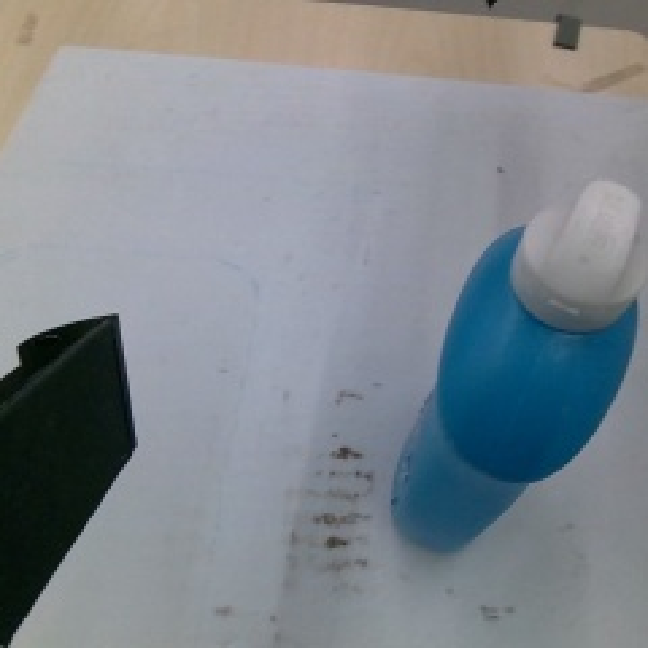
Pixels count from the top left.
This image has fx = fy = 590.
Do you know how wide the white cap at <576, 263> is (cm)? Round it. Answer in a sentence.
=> The real-world width of the white cap at <576, 263> is close to 3 centimetres.
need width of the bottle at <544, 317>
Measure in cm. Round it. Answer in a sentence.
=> Edge to edge, the bottle at <544, 317> spans 5 centimetres.
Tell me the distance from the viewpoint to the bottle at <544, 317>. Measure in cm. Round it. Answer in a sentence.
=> Looking through the camera, the bottle at <544, 317> is about 15 centimetres away.
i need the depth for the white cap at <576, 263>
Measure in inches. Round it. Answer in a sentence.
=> From the viewpoint of this photo, the white cap at <576, 263> is 6 inches away.
